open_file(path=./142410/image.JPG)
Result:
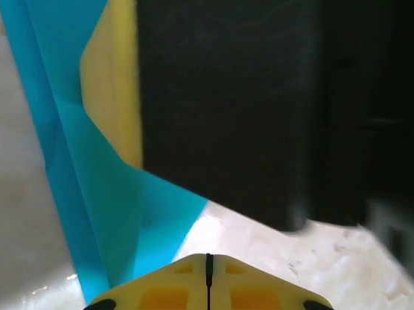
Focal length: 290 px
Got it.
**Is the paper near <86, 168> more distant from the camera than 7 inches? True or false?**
false

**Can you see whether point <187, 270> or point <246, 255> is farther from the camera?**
point <246, 255>

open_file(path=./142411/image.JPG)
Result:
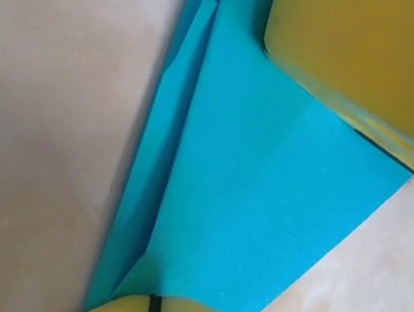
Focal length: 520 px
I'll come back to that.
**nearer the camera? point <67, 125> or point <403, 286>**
point <67, 125>

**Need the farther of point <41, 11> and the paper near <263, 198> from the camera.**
the paper near <263, 198>

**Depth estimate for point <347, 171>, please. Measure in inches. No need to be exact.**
5 inches

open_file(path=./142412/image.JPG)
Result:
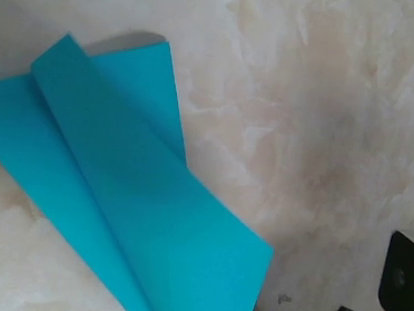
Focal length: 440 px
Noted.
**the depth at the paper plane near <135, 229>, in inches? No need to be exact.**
6 inches

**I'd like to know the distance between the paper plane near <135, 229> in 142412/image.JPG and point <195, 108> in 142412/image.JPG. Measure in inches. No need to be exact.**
2 inches

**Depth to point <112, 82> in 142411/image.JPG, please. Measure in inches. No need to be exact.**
3 inches

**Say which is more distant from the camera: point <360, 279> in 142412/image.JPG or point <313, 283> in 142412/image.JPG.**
point <360, 279> in 142412/image.JPG

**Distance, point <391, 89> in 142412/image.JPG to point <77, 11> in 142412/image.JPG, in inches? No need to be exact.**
10 inches

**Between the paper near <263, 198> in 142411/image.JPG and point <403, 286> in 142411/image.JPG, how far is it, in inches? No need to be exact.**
3 inches

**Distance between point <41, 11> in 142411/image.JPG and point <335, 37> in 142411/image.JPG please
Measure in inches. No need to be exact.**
2 inches

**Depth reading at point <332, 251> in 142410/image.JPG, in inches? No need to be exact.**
7 inches

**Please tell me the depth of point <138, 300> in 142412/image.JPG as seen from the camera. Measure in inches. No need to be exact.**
7 inches

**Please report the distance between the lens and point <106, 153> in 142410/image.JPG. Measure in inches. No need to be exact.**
4 inches

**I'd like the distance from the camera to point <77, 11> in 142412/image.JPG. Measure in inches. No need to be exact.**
5 inches

